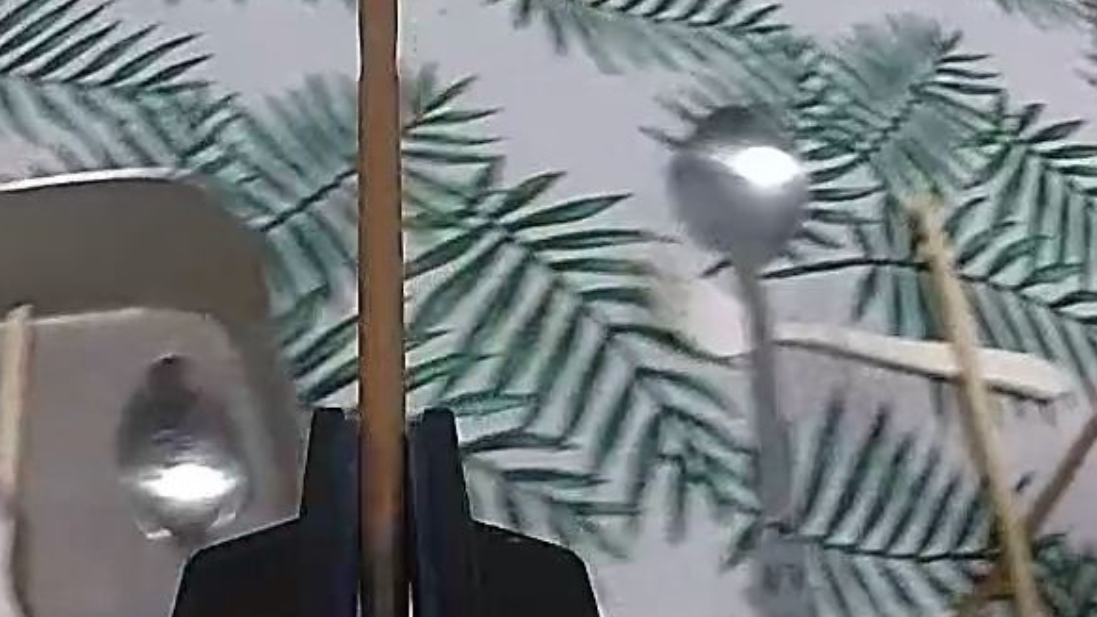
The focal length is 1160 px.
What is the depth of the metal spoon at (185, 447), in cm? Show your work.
Actual size ≈ 2.8 cm
Edges: (124, 478), (232, 424)
Size in the image = √((232 − 124)² + (478 − 424)²) = 121 px
Depth = focal length × actual size / size in the image = 1160 × 2.8 / 121 = 26.8 cm
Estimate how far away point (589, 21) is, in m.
0.395
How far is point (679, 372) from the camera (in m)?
0.308
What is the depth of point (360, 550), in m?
0.104
